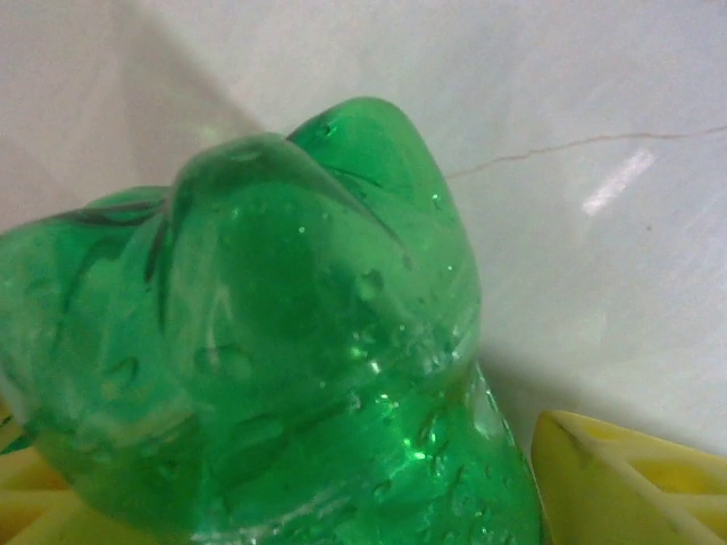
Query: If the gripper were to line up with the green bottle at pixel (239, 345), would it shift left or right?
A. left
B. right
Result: A
